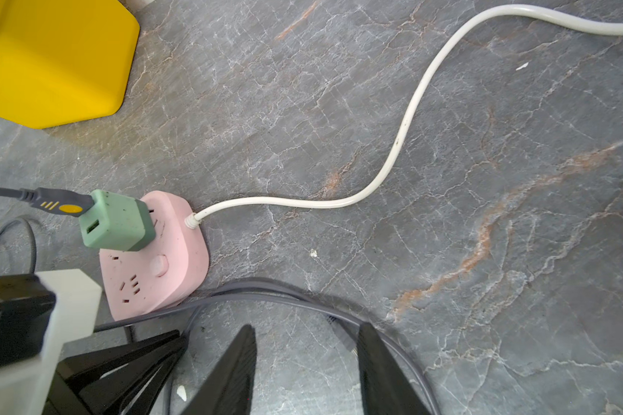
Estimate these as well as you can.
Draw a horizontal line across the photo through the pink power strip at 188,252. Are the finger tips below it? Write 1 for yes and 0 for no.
1
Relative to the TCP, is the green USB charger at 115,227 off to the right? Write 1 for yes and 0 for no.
0
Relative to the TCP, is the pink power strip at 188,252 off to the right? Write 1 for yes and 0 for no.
0
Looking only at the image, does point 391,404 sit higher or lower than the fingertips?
lower
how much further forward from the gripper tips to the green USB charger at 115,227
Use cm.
9.8 centimetres
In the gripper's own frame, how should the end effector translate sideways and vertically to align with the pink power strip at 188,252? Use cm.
left by 9.7 centimetres, then down by 4.4 centimetres
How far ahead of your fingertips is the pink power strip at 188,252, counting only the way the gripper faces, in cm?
10.7 centimetres
